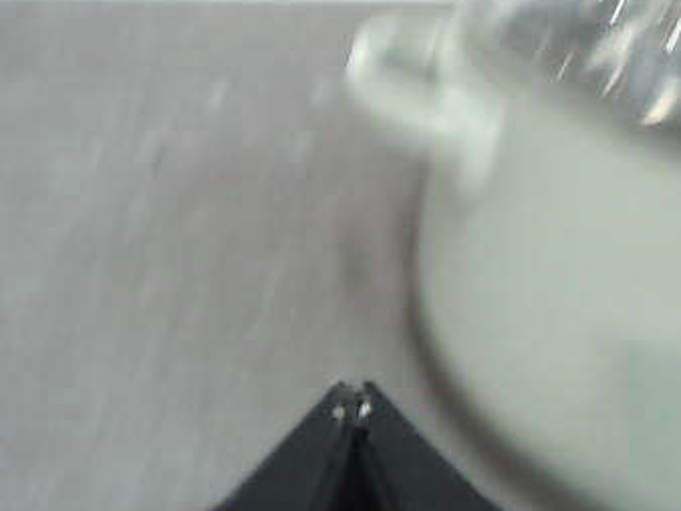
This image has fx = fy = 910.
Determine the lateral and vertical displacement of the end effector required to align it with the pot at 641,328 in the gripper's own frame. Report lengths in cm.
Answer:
In gripper coordinates, pointing the fingers straight at the pot at 641,328 calls for a shift of 7.6 cm to the right and 3.8 cm down.
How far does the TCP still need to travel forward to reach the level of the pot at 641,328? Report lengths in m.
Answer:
0.102 m or so.
